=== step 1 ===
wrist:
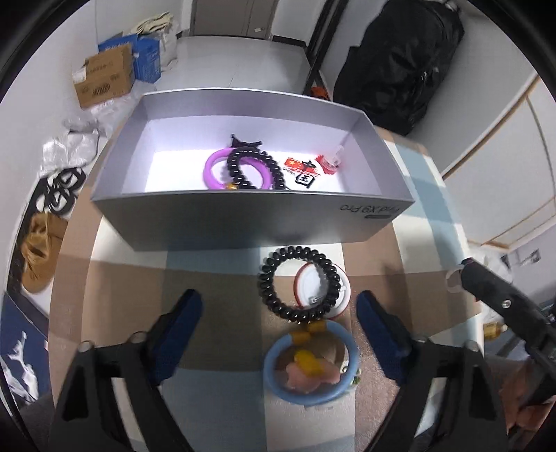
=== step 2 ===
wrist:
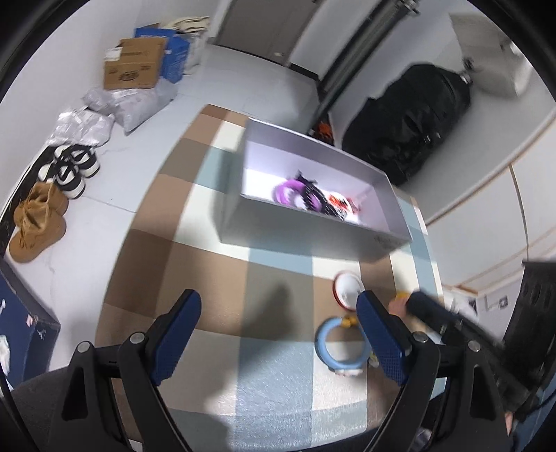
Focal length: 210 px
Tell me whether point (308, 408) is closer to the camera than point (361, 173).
yep

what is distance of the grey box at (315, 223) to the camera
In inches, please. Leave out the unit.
6.0

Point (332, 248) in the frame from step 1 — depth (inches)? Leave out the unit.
6.3

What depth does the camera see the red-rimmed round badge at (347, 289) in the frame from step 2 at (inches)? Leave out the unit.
8.0

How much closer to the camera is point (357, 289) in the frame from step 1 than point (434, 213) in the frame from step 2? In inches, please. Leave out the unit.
11.3

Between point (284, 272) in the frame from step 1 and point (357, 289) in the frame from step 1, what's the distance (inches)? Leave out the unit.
2.3

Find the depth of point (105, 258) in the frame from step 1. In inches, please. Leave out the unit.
4.5

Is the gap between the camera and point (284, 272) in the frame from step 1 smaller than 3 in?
nope

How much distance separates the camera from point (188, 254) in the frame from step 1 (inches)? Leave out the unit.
5.2

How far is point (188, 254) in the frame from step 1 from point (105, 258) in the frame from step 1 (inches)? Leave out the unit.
2.5

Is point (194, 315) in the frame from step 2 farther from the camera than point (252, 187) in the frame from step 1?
nope

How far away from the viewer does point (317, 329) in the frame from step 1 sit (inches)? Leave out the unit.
4.8

